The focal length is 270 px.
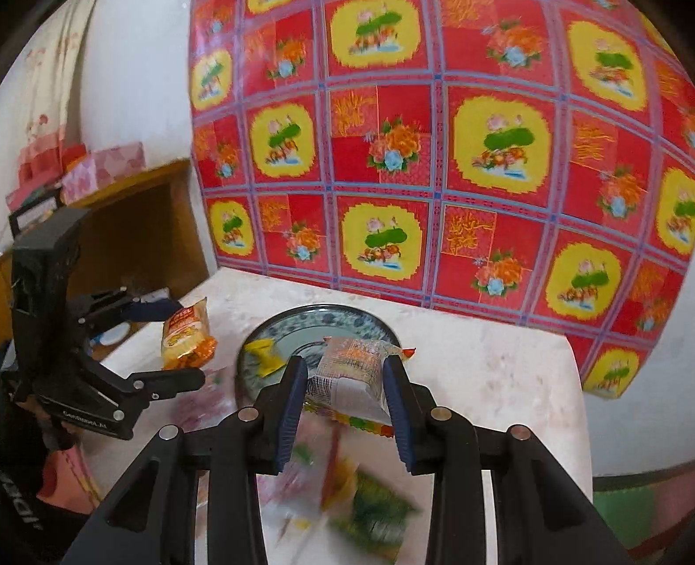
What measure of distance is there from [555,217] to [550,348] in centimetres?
16.2

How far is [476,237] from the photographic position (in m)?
0.305

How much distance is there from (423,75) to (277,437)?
0.343 m

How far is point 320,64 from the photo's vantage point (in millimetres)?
268

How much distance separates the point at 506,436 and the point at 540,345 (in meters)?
0.291

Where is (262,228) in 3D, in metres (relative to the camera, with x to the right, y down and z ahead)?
(-0.147, -0.094, 0.447)

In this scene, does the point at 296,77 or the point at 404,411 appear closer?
the point at 404,411

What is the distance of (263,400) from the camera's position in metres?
0.086

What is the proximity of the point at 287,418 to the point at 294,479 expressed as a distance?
126 millimetres

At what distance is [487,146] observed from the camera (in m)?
0.246

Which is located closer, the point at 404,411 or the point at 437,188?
the point at 404,411

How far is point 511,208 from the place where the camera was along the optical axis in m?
0.267

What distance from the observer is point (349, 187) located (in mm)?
347

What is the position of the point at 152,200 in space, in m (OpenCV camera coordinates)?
(-0.445, -0.193, 0.481)

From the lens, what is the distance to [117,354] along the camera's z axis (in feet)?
0.932

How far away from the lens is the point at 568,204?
0.748 feet

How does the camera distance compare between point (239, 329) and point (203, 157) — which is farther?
point (203, 157)
